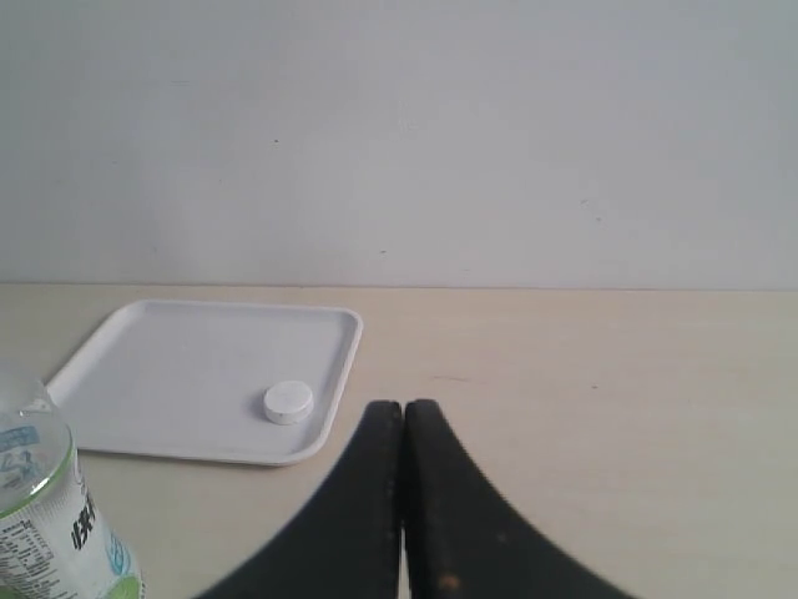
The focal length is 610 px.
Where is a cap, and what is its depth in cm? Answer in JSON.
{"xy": [289, 402], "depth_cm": 50.3}
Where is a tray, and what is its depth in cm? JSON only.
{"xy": [162, 363], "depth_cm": 57.3}
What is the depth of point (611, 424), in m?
0.48
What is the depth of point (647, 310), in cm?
59.8
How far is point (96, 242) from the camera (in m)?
0.68
